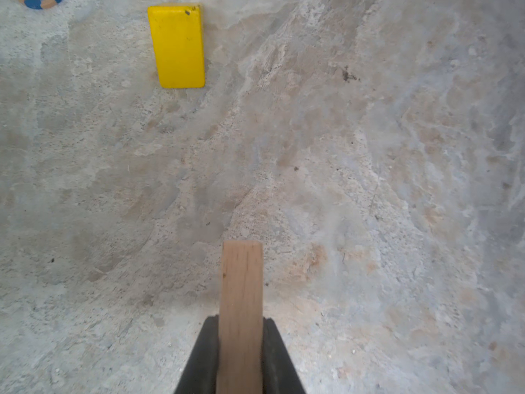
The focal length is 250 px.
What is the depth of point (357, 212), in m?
0.157
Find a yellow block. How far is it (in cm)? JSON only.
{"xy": [173, 19], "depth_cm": 14.2}
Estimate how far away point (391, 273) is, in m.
0.153
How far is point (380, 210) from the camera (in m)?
0.158
